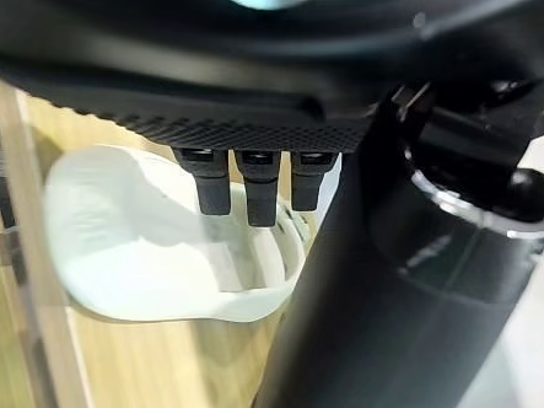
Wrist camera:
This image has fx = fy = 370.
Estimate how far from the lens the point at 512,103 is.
5 cm.
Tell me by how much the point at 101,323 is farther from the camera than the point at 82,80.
Approximately 12 cm.
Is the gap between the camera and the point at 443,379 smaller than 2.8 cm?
no
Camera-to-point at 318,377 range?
Looks like 7 cm.
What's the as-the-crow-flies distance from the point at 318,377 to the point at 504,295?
4 cm
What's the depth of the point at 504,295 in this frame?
Estimated at 5 cm.
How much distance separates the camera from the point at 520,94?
I'd estimate 6 cm.
